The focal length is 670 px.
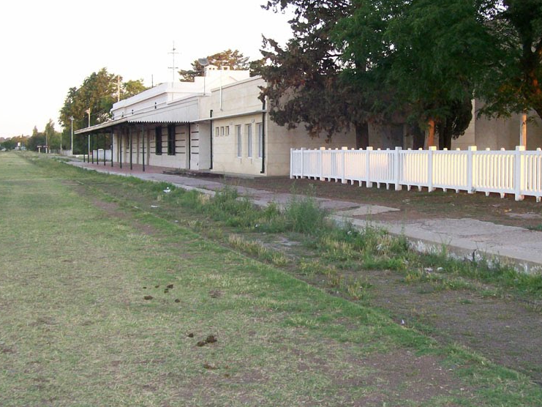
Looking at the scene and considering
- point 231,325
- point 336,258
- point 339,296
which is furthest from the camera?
point 336,258

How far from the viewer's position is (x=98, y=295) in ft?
23.3

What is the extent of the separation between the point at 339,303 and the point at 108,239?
5.82 meters

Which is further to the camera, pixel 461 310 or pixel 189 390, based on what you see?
pixel 461 310

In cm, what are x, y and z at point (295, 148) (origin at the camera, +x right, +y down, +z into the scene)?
(106, -242, 2947)

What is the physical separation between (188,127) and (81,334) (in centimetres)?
3575

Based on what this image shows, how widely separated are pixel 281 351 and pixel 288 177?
23758 mm

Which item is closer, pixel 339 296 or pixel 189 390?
pixel 189 390

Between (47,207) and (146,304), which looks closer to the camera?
(146,304)

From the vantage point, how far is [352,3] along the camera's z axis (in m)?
23.1

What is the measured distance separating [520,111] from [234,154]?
1654 cm

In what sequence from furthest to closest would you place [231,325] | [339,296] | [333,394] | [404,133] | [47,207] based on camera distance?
[404,133], [47,207], [339,296], [231,325], [333,394]

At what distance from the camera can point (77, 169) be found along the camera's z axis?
43.3m

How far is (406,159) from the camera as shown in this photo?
20.9 meters

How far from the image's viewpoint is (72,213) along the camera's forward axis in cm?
1587

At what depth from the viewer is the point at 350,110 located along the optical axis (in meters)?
25.4

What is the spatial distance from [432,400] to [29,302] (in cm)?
424

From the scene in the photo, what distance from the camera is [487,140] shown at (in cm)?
2996

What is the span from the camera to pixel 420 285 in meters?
7.80

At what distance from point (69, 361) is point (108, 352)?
310 millimetres

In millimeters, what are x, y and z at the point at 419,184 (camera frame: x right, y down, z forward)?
(4482, -586, 20256)

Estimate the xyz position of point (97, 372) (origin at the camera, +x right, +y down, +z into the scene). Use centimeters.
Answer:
(-120, 117, 474)

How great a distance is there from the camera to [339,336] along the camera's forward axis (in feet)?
18.4
